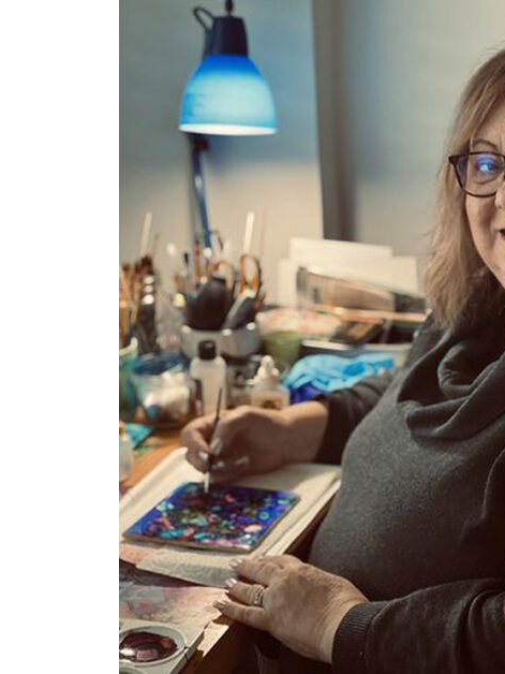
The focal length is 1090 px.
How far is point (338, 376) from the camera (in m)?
1.463
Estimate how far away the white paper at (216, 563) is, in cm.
132.4
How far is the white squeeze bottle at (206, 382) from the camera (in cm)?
146.2
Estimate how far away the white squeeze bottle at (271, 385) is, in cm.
148.6
